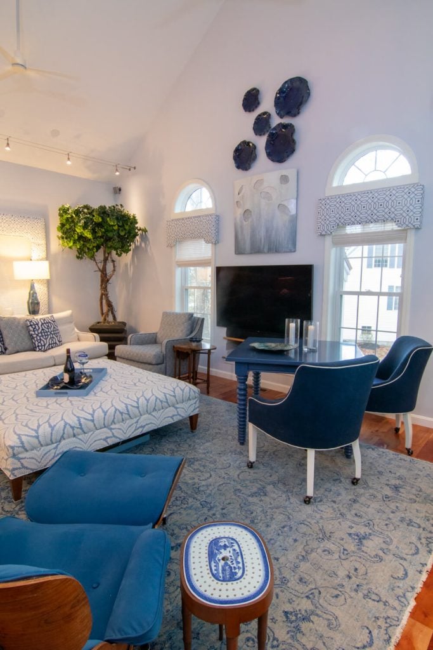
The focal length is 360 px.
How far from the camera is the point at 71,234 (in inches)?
207

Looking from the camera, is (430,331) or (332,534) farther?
(430,331)

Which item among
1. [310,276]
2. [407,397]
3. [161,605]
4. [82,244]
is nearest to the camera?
[161,605]

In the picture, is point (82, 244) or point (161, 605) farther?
point (82, 244)

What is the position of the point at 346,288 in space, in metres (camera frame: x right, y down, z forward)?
(1.42, -0.40, 3.93)

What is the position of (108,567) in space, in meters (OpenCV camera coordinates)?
(-0.36, 0.79, 1.18)

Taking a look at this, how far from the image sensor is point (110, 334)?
224 inches

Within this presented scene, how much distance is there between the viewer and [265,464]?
265cm

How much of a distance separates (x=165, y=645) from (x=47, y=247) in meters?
5.47

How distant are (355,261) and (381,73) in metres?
1.73

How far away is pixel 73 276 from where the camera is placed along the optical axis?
5996 mm

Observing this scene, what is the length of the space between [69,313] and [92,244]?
3.57ft

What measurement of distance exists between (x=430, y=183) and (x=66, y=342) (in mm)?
4620

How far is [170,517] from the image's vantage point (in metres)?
2.05

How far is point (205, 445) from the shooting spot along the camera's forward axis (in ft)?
9.64

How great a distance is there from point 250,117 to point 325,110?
101 cm

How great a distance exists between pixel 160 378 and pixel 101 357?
2133 mm

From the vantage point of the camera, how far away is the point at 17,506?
2.13 meters

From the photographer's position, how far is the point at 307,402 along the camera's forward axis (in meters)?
2.09

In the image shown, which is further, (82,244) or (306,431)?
(82,244)

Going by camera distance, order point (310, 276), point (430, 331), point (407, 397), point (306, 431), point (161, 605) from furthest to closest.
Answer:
point (310, 276) > point (430, 331) > point (407, 397) > point (306, 431) > point (161, 605)

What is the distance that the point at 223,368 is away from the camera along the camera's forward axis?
505 cm

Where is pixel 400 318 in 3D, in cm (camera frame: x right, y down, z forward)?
(180, -6, 353)
